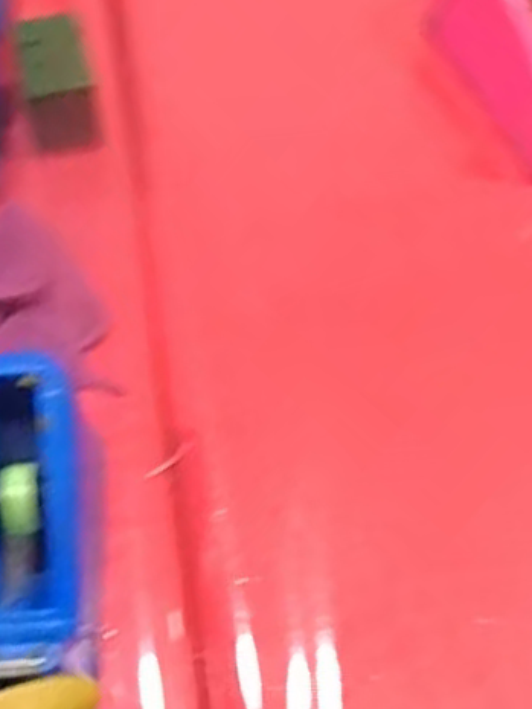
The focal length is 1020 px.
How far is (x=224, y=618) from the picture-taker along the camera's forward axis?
63.3 cm

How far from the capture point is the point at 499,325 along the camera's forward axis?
0.749m

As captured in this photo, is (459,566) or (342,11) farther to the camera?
(342,11)

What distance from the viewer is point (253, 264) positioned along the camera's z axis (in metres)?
0.767

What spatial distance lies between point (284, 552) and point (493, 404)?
0.588 feet

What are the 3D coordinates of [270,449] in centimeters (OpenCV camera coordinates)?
(0.3, 6.4, 68.8)

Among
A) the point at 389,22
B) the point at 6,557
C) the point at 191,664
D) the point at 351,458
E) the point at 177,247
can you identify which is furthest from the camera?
the point at 389,22

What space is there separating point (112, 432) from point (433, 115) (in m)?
0.398

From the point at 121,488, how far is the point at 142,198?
236mm

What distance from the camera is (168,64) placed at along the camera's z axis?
0.846 metres

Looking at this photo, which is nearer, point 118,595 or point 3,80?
point 118,595

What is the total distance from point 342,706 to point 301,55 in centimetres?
54.1

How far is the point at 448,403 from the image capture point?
710mm

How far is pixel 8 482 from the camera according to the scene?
54.9cm

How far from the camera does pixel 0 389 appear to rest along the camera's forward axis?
56.4 centimetres

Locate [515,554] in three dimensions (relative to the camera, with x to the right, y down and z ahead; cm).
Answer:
(15.7, 12.7, 66.2)

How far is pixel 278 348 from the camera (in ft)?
2.390

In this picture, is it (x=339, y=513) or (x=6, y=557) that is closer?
(x=6, y=557)

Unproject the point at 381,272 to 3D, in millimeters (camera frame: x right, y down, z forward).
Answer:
(85, -61, 774)

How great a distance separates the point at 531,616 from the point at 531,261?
272mm

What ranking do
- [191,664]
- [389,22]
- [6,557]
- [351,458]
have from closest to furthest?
[6,557] < [191,664] < [351,458] < [389,22]

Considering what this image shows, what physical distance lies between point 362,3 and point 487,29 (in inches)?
7.09

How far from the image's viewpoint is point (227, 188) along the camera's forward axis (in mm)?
797
